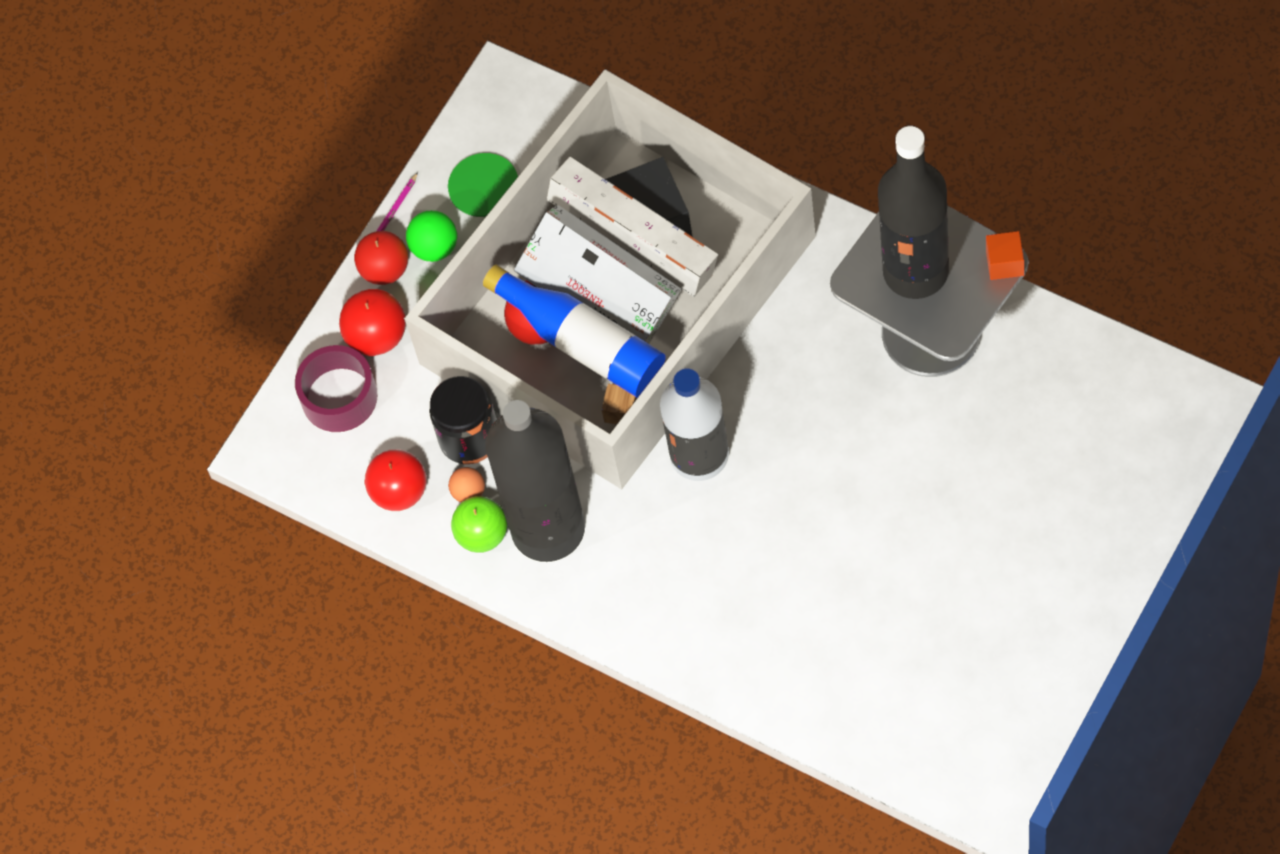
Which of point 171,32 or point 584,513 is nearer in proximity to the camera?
point 584,513

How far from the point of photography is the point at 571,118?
4.402 m

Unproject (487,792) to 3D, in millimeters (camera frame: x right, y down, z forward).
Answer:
(-211, 506, 5107)

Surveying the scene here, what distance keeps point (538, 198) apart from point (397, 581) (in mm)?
988

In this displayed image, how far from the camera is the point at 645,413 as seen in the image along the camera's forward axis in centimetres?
424.9

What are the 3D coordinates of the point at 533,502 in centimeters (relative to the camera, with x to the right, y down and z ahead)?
(-11.9, 8.5, 413.6)

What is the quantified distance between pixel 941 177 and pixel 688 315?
1.524 feet

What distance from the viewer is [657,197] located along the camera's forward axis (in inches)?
172.92

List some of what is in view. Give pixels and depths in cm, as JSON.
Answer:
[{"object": "box", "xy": [596, 274], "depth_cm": 430.9}]

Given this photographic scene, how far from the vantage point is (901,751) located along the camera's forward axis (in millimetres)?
4149

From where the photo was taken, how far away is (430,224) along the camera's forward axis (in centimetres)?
442.3

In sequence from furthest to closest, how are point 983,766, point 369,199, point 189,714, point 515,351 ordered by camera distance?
point 369,199 > point 189,714 > point 515,351 > point 983,766

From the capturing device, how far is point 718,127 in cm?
552.9

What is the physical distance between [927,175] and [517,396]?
0.575 m

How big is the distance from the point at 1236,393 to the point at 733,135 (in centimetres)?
139.7

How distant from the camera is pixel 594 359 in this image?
14.005 ft

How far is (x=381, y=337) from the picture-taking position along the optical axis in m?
4.369

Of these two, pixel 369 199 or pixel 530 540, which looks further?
pixel 369 199
